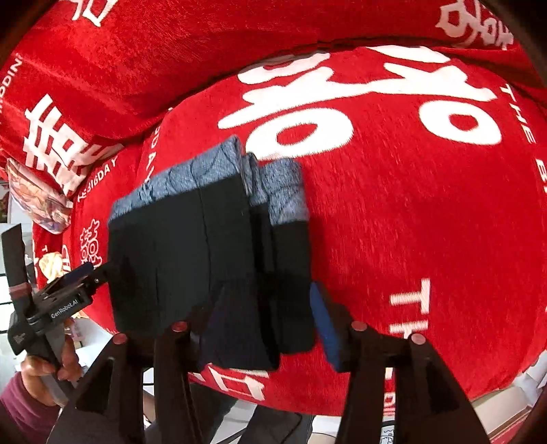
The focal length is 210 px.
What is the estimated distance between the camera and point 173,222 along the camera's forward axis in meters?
0.182

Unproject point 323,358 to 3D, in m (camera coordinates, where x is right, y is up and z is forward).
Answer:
(0.057, -0.129, 0.181)

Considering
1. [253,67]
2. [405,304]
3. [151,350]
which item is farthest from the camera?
[253,67]

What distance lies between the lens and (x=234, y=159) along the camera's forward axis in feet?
0.507

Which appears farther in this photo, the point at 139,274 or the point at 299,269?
the point at 139,274

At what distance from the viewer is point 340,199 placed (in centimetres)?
18.3

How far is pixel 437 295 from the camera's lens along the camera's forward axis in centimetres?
13.8

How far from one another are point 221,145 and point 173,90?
222 millimetres

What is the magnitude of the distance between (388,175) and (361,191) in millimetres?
31

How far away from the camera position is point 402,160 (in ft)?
0.526

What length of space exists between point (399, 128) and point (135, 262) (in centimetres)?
31.9

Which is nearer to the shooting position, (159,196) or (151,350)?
(151,350)

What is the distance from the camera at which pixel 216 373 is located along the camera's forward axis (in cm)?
24.5

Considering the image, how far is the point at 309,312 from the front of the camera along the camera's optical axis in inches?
6.04

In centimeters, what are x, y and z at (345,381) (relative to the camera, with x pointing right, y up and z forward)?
(8.3, -15.9, 17.1)

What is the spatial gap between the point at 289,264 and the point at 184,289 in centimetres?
9.6

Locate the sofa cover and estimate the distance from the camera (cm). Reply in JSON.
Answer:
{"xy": [410, 222], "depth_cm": 15.5}

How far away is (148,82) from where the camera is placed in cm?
22.2
